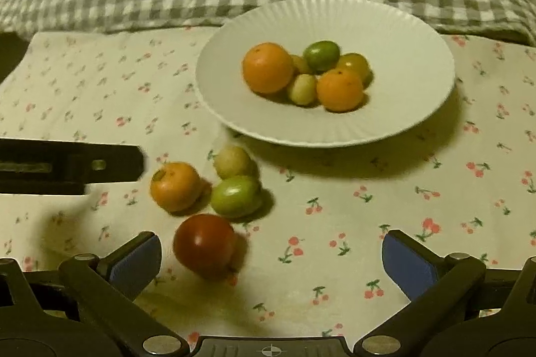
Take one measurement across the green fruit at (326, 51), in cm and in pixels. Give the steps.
Actual size ≈ 3.1 cm
Opposite edges: (309, 65), (337, 44)
Size in pixels = √((337 − 309)² + (65 − 44)²) = 35 px
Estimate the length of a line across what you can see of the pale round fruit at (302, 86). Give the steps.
Actual size ≈ 2.5 cm
Opposite edges: (302, 74), (302, 106)
Size in pixels = 106 − 74 = 32 px
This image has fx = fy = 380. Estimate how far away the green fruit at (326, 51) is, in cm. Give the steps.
Distance = focal length × actual size / size in pixels = 380 × 3.1 / 35 = 33.7 cm
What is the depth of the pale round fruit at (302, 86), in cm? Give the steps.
Distance = focal length × actual size / size in pixels = 380 × 2.5 / 32 = 29.7 cm
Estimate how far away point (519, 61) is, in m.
0.30
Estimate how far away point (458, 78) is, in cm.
31.1
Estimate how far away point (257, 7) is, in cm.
38.9
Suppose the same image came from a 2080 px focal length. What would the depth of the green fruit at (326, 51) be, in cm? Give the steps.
Distance = focal length × actual size / size in pixels = 2080 × 3.1 / 35 = 184.2 cm
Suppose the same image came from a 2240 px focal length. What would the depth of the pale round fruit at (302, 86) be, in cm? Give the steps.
Distance = focal length × actual size / size in pixels = 2240 × 2.5 / 32 = 175.0 cm
